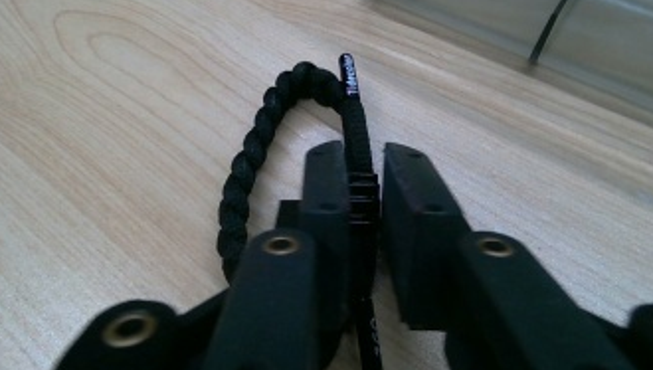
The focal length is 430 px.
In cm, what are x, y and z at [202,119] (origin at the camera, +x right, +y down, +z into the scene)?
(-3.8, -2.0, 13.2)

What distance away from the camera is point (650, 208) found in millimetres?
110

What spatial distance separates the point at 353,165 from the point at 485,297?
0.05 m

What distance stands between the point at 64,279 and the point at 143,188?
3.0 cm

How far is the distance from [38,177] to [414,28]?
127 mm

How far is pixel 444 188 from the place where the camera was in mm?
81

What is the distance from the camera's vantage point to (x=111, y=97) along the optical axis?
13.9 cm

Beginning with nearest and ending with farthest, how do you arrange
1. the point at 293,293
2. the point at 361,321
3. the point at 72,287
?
1. the point at 293,293
2. the point at 361,321
3. the point at 72,287

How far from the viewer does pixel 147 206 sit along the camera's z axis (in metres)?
0.12

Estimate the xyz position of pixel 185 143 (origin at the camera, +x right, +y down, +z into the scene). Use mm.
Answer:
(-42, -13, 129)

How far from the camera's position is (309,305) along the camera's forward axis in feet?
0.19

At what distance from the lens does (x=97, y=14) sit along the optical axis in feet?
0.52

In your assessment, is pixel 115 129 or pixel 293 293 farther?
pixel 115 129

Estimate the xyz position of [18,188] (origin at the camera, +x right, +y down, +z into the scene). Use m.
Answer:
(-0.090, 0.001, 0.125)

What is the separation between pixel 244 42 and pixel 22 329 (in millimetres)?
104

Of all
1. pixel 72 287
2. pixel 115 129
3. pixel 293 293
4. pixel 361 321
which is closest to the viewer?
pixel 293 293

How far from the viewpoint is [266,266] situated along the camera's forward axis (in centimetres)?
6.6

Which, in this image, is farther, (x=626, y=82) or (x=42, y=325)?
(x=626, y=82)

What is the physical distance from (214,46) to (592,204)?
0.13 meters

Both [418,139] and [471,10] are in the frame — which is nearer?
[418,139]

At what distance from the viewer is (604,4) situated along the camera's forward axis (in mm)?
144

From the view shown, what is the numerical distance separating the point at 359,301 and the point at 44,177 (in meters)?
0.10

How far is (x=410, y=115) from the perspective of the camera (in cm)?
12.8
